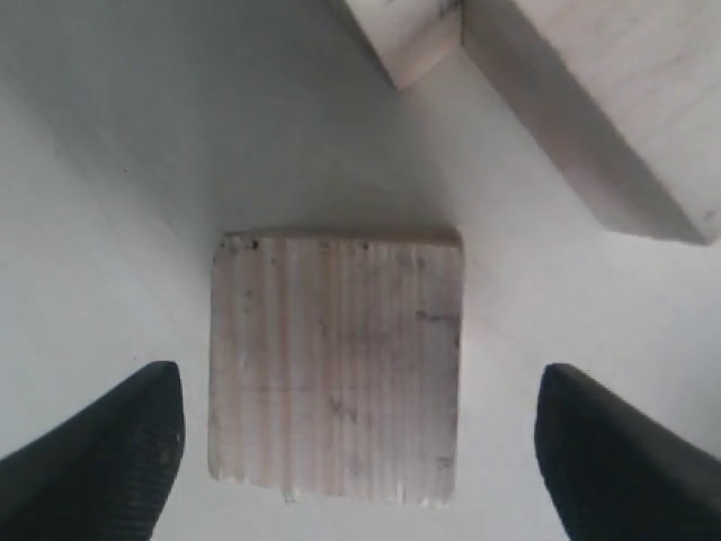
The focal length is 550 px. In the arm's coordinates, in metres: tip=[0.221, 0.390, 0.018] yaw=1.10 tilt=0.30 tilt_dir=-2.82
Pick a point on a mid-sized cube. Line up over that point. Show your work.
Mid-sized cube: pixel (336, 366)
Spot straight below the gripper: (356, 395)
Gap right in the picture ≈ -0.001 m
Gap up in the picture ≈ 0.012 m
Picture right, in the arm's axes = (cos(yaw), sin(yaw)) = (cos(1.10), sin(1.10)) = (0.454, 0.891)
Picture up, in the arm's axes = (-sin(yaw), cos(yaw)) = (-0.891, 0.454)
Move = gap right * picture right + gap up * picture up = -0.001 * (0.454, 0.891) + 0.012 * (-0.891, 0.454) = (-0.011, 0.005) m
Target = tip + move = (0.221, 0.390) + (-0.011, 0.005) = (0.210, 0.395) m
Length of the move = sqrt((-0.011)^2 + 0.005^2) = 0.012 m
Lined up before the move (within 0.02 m)? 0.012 < 0.02, so yes
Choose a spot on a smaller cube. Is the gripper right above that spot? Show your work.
Smaller cube: pixel (407, 34)
Spot straight below the gripper: (356, 395)
Gap right in the picture ≈ 0.008 m
Gap up in the picture ≈ 0.074 m
Picture right, in the arm's axes = (cos(yaw), sin(yaw)) = (cos(1.10), sin(1.10)) = (0.454, 0.891)
Picture up, in the arm's axes = (-sin(yaw), cos(yaw)) = (-0.891, 0.454)
Move = gap right * picture right + gap up * picture up = 0.008 * (0.454, 0.891) + 0.074 * (-0.891, 0.454) = (-0.062, 0.041) m
Target = tip + move = (0.221, 0.390) + (-0.062, 0.041) = (0.159, 0.431) m
Length of the move = sqrt((-0.062)^2 + 0.041^2) = 0.074 m
Lined up (within 0.02 m)? 0.074 >= 0.02, so no
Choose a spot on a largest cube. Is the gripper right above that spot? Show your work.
Largest cube: pixel (608, 100)
Spot straight below the gripper: (356, 395)
Gap right in the picture ≈ 0.042 m
Gap up in the picture ≈ 0.059 m
Picture right, in the arm's axes = (cos(yaw), sin(yaw)) = (cos(1.10), sin(1.10)) = (0.454, 0.891)
Picture up, in the arm's axes = (-sin(yaw), cos(yaw)) = (-0.891, 0.454)
Move = gap right * picture right + gap up * picture up = 0.042 * (0.454, 0.891) + 0.059 * (-0.891, 0.454) = (-0.034, 0.064) m
Target = tip + move = (0.221, 0.390) + (-0.034, 0.064) = (0.187, 0.454) m
Length of the move = sqrt((-0.034)^2 + 0.064^2) = 0.072 m
Lined up (within 0.02 m)? 0.072 >= 0.02, so no
